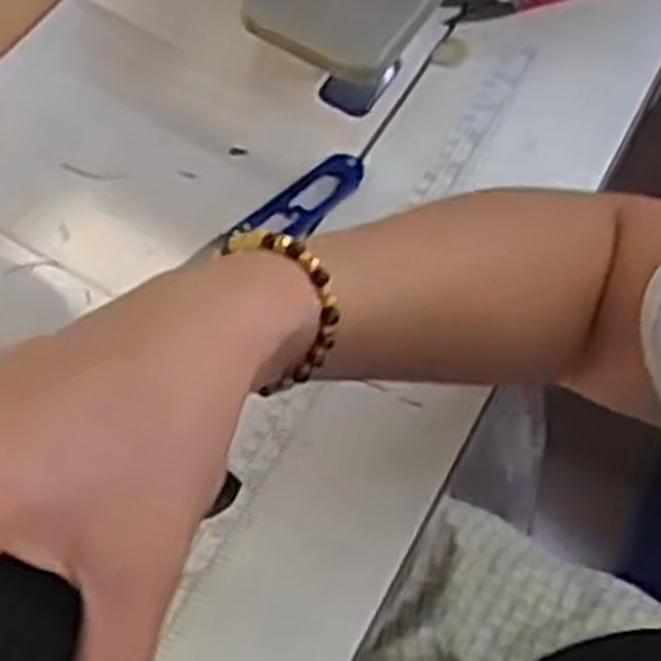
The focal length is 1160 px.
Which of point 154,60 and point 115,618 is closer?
point 115,618

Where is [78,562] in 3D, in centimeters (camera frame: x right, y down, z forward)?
(-5.6, 5.1, 25.5)

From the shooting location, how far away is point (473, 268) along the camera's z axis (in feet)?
1.284

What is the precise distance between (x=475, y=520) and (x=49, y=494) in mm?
460

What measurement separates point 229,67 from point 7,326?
7.02 inches

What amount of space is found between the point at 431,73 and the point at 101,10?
175 millimetres

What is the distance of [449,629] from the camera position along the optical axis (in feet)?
2.014

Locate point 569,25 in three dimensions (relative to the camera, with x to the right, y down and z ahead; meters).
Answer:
(0.131, -0.167, 0.640)

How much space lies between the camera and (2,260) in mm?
491

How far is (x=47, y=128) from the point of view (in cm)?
53.7

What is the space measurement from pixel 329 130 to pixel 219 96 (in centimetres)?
5.8

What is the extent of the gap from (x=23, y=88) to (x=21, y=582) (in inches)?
13.80

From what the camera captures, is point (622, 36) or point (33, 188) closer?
point (33, 188)

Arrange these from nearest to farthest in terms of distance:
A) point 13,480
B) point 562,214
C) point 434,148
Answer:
point 13,480, point 562,214, point 434,148

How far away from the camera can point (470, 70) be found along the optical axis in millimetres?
606

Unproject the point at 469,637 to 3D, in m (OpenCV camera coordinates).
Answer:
(0.071, 0.158, 0.611)

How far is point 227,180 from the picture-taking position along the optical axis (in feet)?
1.809

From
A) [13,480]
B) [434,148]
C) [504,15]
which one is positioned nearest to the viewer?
[13,480]

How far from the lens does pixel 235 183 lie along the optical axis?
0.551 m

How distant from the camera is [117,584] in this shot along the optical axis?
258mm

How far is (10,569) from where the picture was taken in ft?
0.827

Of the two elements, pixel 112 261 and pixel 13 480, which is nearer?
pixel 13 480
